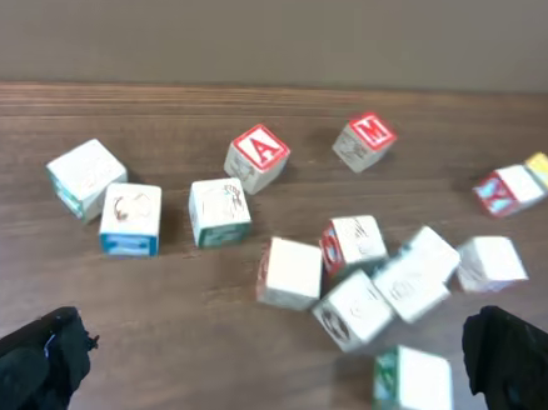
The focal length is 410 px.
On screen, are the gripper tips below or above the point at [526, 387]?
above

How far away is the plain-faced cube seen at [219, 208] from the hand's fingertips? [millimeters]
151 millimeters

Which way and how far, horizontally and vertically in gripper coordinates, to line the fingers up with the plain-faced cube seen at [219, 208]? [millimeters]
37 millimeters to the left, 45 millimeters down

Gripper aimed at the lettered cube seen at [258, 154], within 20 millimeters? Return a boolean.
false

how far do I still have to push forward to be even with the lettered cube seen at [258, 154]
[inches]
7.1 inches

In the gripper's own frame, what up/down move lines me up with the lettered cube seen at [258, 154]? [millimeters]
27 millimeters down

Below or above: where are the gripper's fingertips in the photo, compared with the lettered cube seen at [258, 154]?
below

